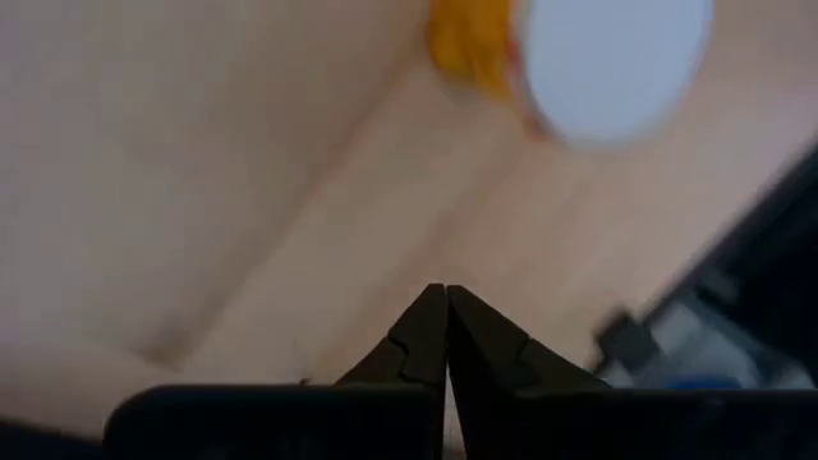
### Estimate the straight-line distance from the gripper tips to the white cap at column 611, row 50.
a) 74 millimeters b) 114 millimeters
a)

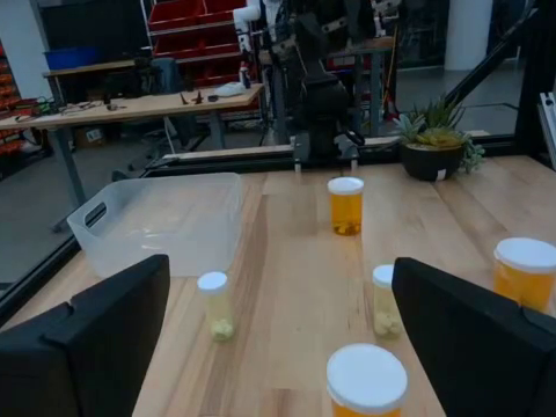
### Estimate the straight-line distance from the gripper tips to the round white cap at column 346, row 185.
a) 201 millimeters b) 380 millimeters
b)

